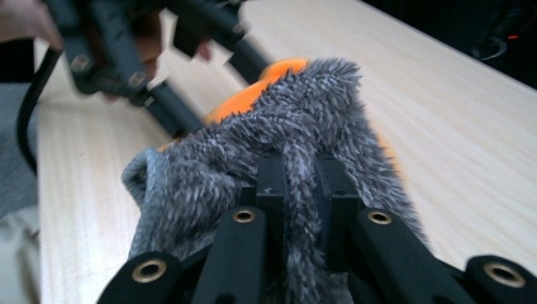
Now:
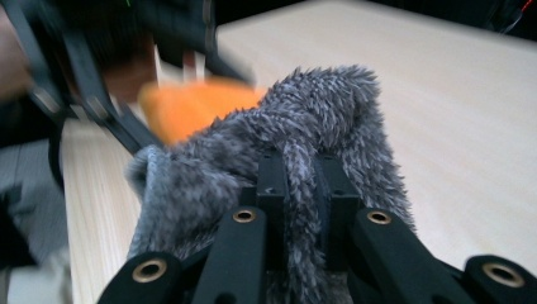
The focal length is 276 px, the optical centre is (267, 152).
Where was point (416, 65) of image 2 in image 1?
[409, 83]
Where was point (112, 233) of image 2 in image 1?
[89, 207]
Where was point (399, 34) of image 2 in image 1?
[398, 49]
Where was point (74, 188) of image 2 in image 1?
[49, 152]
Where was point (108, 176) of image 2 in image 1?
[89, 145]
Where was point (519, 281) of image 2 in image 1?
on the gripper
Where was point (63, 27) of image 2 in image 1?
out of view
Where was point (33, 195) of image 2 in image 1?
out of view
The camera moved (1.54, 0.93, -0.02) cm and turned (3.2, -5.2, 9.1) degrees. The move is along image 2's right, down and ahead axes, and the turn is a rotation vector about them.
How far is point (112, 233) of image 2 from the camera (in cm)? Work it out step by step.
Match in image 1: (89, 207)
Lens distortion: small
Corrected for the turn = (89, 207) rotated by (-3.2, 5.2, -9.1) degrees = (132, 245)
Disparity in x = 132 - 112 = 20 px
Pixels from centre = 132 - 267 = -135 px
Depth = (focal length · move right - pixels from centre · move ahead) / disparity = (276 · 1.54 - (-135) · (-0.02)) / 20 = (425.04 - 2.7) / 20 = 422.34 / 20 = 21.1 cm
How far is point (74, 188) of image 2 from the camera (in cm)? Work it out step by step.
Match in image 1: (49, 152)
Lens distortion: small
Corrected for the turn = (49, 152) rotated by (-3.2, 5.2, -9.1) degrees = (90, 197)
Disparity in x = 90 - 74 = 16 px
Pixels from centre = 90 - 267 = -177 px
Depth = (focal length · move right - pixels from centre · move ahead) / disparity = (276 · 1.54 - (-177) · (-0.02)) / 16 = (425.04 - 3.54) / 16 = 421.5 / 16 = 26.3 cm
